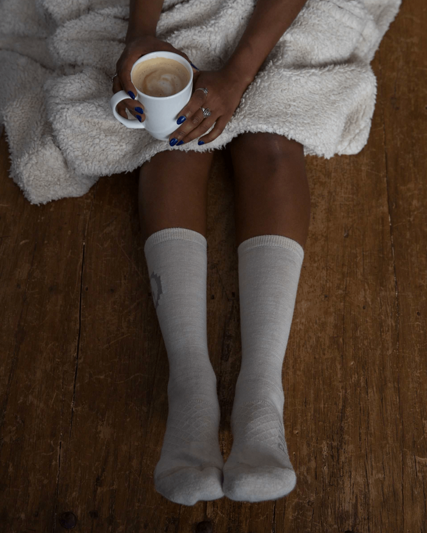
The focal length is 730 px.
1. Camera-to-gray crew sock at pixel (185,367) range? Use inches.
42.6
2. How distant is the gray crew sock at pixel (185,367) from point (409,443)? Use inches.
15.0
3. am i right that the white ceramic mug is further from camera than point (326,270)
No.
